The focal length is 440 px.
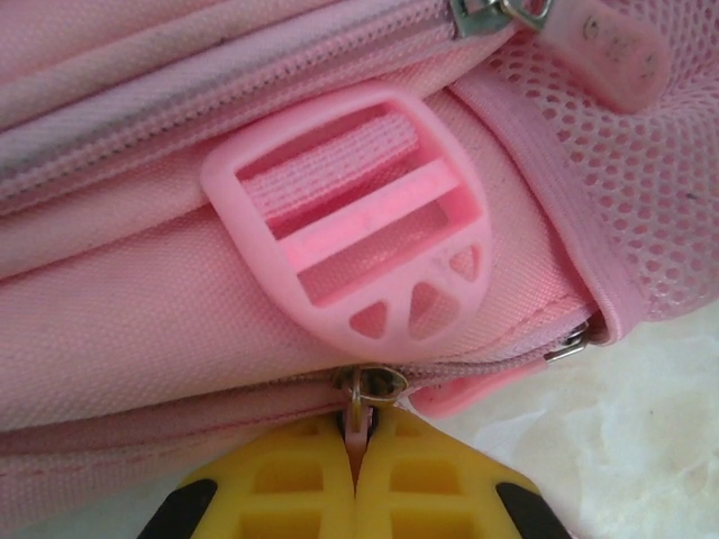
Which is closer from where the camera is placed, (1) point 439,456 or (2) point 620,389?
(1) point 439,456

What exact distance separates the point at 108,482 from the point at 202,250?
4.0 cm

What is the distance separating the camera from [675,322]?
0.126 meters

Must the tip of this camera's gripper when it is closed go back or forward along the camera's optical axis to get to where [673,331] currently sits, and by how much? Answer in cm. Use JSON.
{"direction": "forward", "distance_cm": 3.2}

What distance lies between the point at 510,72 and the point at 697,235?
0.042 meters

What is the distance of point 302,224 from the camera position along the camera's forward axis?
0.060 meters

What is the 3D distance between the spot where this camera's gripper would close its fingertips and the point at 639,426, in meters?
0.083

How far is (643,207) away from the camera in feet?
0.242

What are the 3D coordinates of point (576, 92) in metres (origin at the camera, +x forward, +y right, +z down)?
(0.075, 0.038, -0.031)

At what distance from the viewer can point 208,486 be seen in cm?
6.3

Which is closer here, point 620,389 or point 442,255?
point 442,255

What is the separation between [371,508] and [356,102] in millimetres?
55

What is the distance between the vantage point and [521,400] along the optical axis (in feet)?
0.365

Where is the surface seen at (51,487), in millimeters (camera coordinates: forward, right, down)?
(64, -44, 31)

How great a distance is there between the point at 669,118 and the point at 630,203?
0.64 inches

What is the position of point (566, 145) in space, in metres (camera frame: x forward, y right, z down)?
(0.074, 0.036, -0.022)

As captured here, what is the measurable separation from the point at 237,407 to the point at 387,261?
0.035 metres

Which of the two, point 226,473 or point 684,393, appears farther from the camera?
point 684,393

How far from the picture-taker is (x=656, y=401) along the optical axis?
12.2 cm

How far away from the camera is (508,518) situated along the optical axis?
0.056 metres

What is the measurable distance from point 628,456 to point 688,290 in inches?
2.60

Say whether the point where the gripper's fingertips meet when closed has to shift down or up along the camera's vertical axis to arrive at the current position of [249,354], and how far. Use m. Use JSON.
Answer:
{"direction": "up", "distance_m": 0.023}

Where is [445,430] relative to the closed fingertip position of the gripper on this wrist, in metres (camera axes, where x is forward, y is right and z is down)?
(0.012, 0.021, 0.003)

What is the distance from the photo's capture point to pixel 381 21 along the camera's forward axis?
0.058 metres

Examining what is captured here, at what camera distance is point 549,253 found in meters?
0.074
